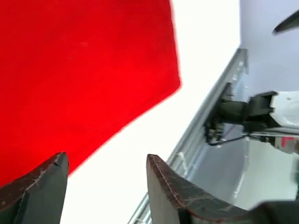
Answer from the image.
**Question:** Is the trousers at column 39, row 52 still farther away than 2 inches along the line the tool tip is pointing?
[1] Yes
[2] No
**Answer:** 1

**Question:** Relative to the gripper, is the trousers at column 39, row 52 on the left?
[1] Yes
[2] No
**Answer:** 1

